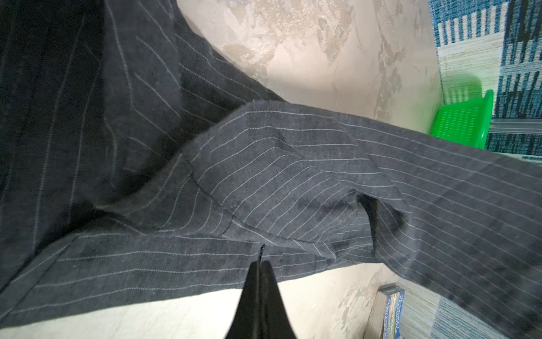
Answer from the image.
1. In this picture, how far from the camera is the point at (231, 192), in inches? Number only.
5.7
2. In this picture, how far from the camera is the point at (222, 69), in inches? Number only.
5.6
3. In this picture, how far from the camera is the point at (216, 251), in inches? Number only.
6.6
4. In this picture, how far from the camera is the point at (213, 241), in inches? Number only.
6.5
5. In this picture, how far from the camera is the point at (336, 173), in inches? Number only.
7.7
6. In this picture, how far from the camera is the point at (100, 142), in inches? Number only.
4.2
